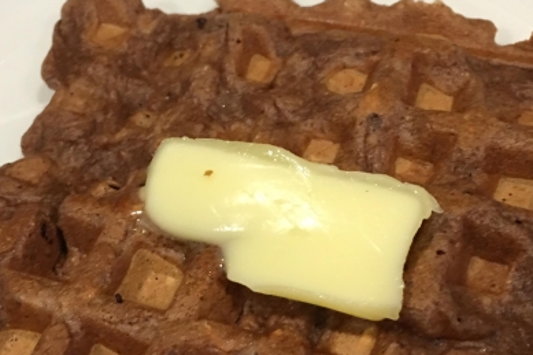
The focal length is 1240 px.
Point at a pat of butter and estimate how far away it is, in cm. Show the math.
Pixel: (291, 221)
Endpoints: (148, 174), (403, 259)
Size in the image = √((403 − 148)² + (259 − 174)²) = 269 px
True size ≈ 4.8 cm
Depth = focal length × true size / size in the image = 1240 × 4.8 / 269 = 22.1 cm
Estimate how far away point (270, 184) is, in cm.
22.6
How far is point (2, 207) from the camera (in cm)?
24.8
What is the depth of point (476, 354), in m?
0.220
